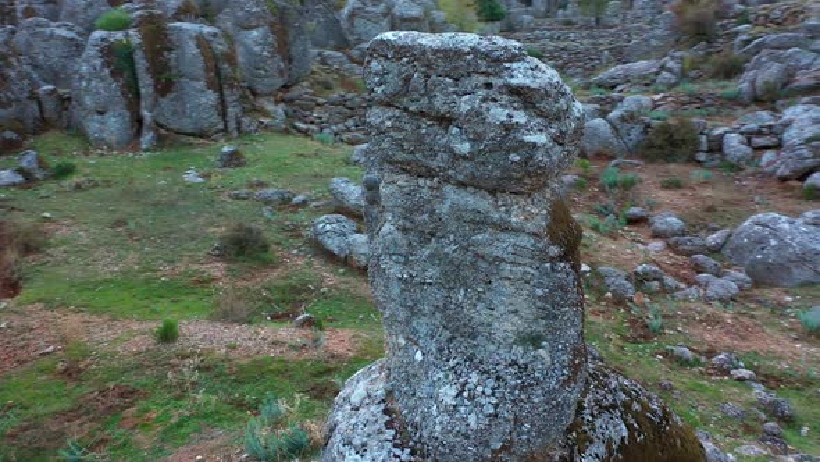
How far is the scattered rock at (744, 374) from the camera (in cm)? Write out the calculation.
Opposite edges: (729, 374), (755, 374)
Actual span ≈ 30.3 cm
Span in pixels = 755 − 729 = 26 px
Focal length ≈ 640 px
Depth = focal length × actual span ÷ span in pixels = 640 × 30.3 ÷ 26 = 745.8 cm
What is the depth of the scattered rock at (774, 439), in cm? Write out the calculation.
Opposite edges: (773, 421), (773, 452)
Actual span ≈ 29.0 cm
Span in pixels = 452 − 421 = 31 px
Depth = focal length × actual span ÷ span in pixels = 640 × 29.0 ÷ 31 = 598.7 cm
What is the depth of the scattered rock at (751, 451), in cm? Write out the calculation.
Opposite edges: (733, 452), (768, 452)
Actual span ≈ 30.4 cm
Span in pixels = 768 − 733 = 35 px
Depth = focal length × actual span ÷ span in pixels = 640 × 30.4 ÷ 35 = 555.9 cm
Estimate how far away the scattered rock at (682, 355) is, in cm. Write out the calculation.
Opposite edges: (666, 348), (697, 361)
Actual span ≈ 41.9 cm
Span in pixels = √((697 − 666)² + (361 − 348)²) = 34 px
Depth = focal length × actual span ÷ span in pixels = 640 × 41.9 ÷ 34 = 788.7 cm
